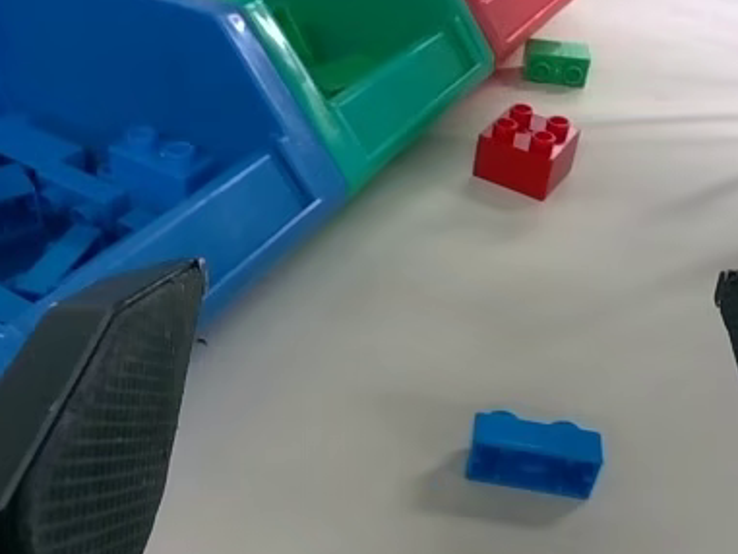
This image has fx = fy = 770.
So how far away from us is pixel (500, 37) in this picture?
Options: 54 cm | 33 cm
33 cm

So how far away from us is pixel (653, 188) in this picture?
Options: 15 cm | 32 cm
32 cm

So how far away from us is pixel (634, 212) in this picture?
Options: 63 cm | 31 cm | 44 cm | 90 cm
31 cm

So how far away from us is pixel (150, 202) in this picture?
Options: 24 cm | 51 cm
24 cm

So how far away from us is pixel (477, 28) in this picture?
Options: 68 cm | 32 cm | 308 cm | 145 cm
32 cm

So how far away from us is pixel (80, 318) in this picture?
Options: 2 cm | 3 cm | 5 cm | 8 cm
8 cm

